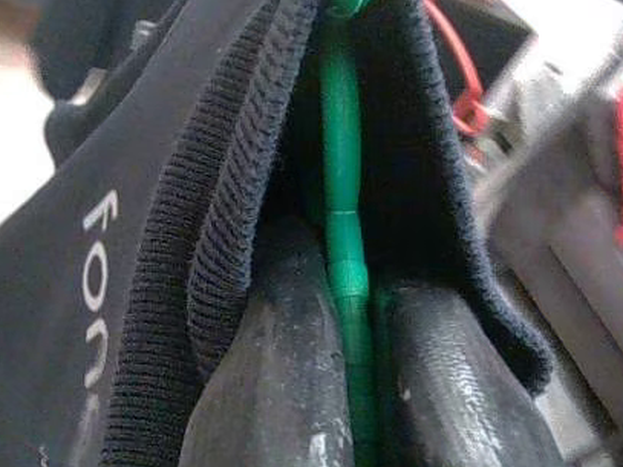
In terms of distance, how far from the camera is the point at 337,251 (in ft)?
0.268

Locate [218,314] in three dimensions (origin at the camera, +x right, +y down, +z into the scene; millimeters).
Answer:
(-11, 10, 75)

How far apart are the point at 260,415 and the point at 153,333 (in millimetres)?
32

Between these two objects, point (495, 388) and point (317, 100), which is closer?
point (495, 388)

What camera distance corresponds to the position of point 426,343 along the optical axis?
0.218 feet

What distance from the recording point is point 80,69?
70.9 cm

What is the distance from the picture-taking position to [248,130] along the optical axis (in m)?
0.073

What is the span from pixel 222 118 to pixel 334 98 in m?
0.016

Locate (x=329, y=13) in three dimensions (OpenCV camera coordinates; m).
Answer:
(0.002, -0.028, 0.078)

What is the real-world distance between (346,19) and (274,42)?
0.036ft

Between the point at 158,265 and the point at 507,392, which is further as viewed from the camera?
the point at 158,265

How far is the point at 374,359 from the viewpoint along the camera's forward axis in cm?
7.4

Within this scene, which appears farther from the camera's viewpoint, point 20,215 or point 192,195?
point 20,215

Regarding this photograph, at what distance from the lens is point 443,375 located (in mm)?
62

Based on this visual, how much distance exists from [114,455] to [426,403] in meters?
0.046

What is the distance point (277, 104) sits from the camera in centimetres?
7.2

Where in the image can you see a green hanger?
(343, 224)

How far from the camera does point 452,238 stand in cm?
7.9
